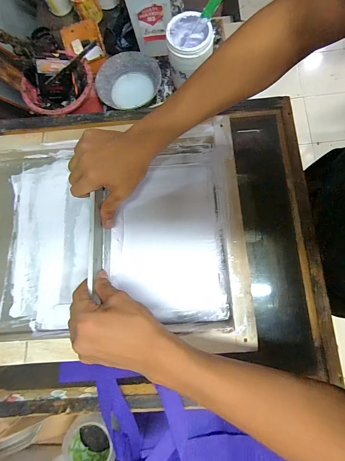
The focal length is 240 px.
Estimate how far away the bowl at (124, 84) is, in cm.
61.9
